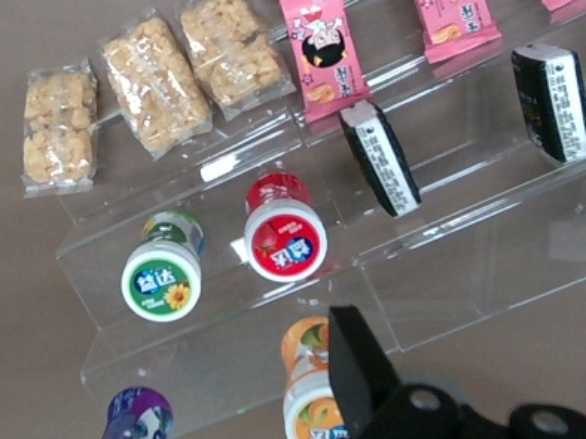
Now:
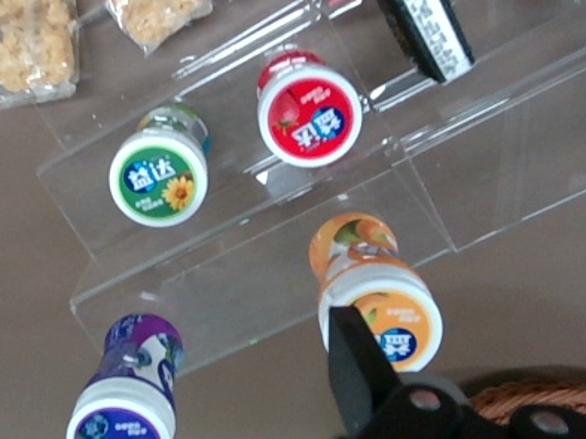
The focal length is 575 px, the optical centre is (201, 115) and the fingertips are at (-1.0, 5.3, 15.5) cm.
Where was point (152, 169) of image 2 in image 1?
[156, 276]
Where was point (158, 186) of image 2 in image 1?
[160, 290]
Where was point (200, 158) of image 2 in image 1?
[195, 267]
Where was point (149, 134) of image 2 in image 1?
[155, 248]
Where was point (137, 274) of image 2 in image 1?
[138, 354]
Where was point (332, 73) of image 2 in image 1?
[304, 210]
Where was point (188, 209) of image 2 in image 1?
[183, 308]
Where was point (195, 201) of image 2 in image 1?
[190, 303]
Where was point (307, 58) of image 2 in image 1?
[287, 186]
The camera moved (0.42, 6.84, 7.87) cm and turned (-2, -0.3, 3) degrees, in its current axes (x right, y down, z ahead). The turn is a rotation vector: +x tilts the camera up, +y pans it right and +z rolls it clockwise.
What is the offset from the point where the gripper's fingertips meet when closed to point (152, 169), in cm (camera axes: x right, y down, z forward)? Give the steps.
Same point in image 1: (156, 276)
Lens distortion: small
Corrected for the turn = (156, 276) rotated by (2, 0.3, -3) degrees = (167, 257)
Disparity in y = 257 - 169 = 88 px
Pixels from centre = 257 - 115 = 142 px
Depth = (focal length · move down - pixels from centre · move ahead) / disparity = (575 · 6.84 - 142 · 7.87) / 88 = (3933 - 1117.54) / 88 = 2815.46 / 88 = 32.0 cm
Right of the camera = (x - centre x) · depth / focal length = (152 - 201) · 32.0 / 575 = -2.7 cm
Down from the camera = (y - centre y) · depth / focal length = (169 - 115) · 32.0 / 575 = 3.0 cm
From the fingertips = (right, down, depth) - fingertips = (-2.7, 3.0, 32.0) - (-1.0, 5.3, 15.5) = (-1.7, -2.3, 16.5) cm
If I closed now, would that point be between the fingertips? no
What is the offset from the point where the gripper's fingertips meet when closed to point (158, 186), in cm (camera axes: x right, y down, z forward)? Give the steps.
Same point in image 1: (160, 290)
Lens distortion: small
Corrected for the turn = (160, 290) rotated by (2, 0.3, -3) degrees = (172, 270)
Disparity in y = 270 - 186 = 84 px
Pixels from centre = 270 - 115 = 155 px
Depth = (focal length · move down - pixels from centre · move ahead) / disparity = (575 · 6.84 - 155 · 7.87) / 84 = (3933 - 1219.85) / 84 = 2713.15 / 84 = 32.3 cm
Right of the camera = (x - centre x) · depth / focal length = (158 - 201) · 32.3 / 575 = -2.4 cm
Down from the camera = (y - centre y) · depth / focal length = (186 - 115) · 32.3 / 575 = 4.0 cm
From the fingertips = (right, down, depth) - fingertips = (-2.4, 4.0, 32.3) - (-1.0, 5.3, 15.5) = (-1.4, -1.3, 16.8) cm
If I closed now, would that point be between the fingertips? no
